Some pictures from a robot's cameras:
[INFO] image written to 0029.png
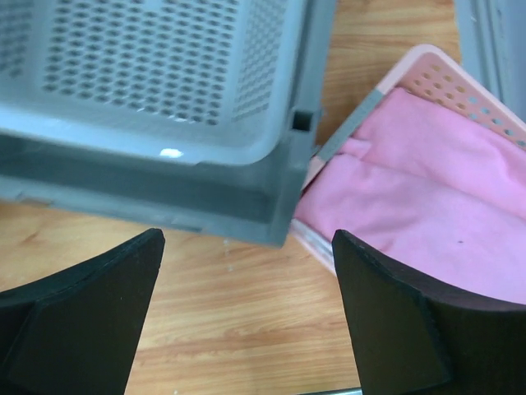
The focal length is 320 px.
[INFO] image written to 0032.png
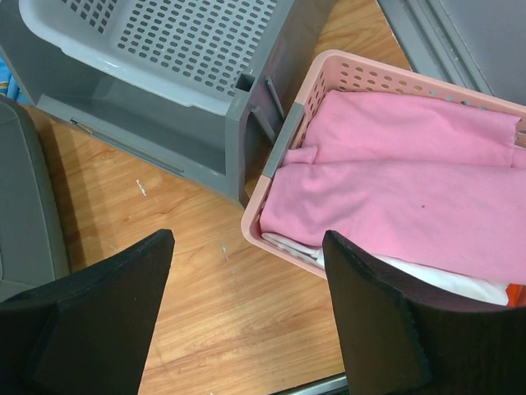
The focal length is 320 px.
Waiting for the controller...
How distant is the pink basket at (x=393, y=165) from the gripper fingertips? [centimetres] 20.8cm
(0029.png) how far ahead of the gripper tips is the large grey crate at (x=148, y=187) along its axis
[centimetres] 13.1cm
